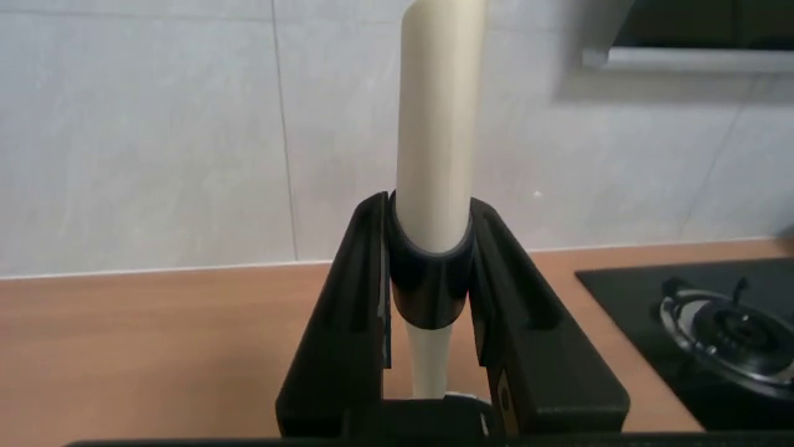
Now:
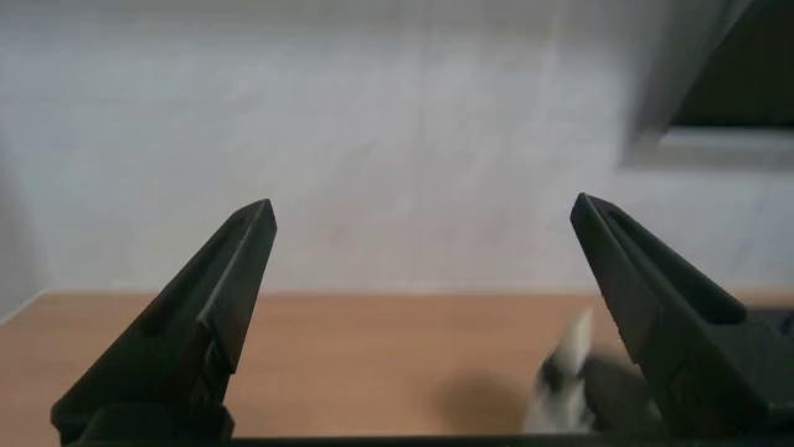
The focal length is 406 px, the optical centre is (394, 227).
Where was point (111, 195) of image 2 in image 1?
out of view
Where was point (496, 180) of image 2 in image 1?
[394, 117]
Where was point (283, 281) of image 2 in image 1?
[123, 256]
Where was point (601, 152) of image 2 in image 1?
[531, 77]
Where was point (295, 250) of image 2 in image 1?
[130, 217]
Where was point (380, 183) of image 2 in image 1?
[231, 123]
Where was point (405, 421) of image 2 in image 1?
out of view
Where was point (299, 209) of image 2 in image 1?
[121, 162]
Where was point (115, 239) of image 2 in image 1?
out of view
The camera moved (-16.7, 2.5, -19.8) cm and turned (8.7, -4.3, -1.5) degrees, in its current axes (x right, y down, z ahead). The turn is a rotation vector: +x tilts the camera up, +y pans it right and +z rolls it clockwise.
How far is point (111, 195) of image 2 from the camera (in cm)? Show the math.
Same point in image 1: out of view, so can't triangulate
Depth ≈ 78.5 cm
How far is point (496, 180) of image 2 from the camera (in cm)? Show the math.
Same point in image 1: (394, 117)
Lens distortion: small
With the camera's turn undone = (394, 117) rotated by (-8.7, 4.3, 1.5) degrees = (426, 181)
Parallax in x = 426 - 496 = -70 px
Pixels from centre = 426 - 394 = 32 px
Depth = (focal length · move right - pixels from centre · move ahead) / parallax = (406 · (-16.7) - 32 · (-19.8)) / (-70) = (-6780.2 - (-633.6)) / (-70) = -6146.6 / (-70) = 87.8 cm
